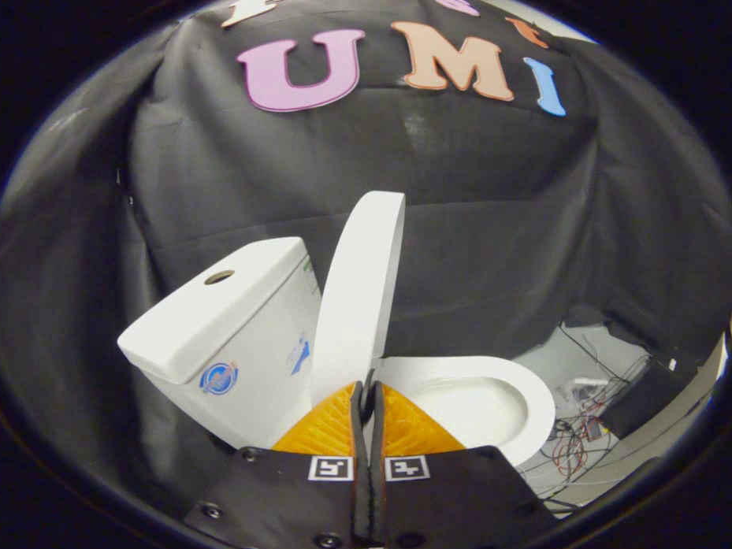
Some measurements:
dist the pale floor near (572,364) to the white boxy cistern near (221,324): 121 cm
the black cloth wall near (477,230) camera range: 72 cm
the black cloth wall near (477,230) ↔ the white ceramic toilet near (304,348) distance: 61 cm
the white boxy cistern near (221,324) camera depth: 24 cm
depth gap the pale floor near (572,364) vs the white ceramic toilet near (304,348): 35 cm
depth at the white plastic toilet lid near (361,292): 13 cm
